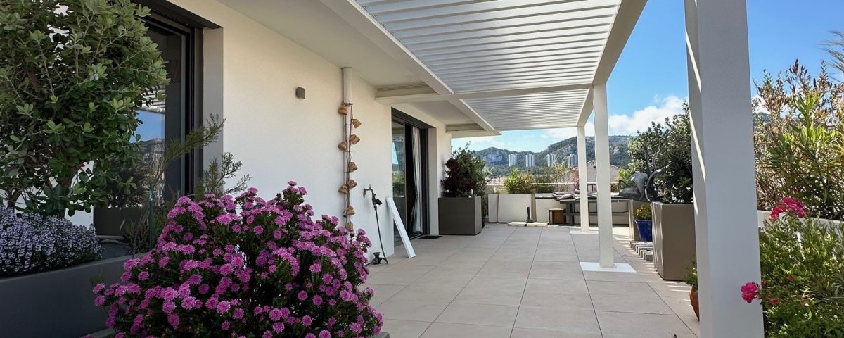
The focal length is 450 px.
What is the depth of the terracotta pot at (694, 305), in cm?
323.4
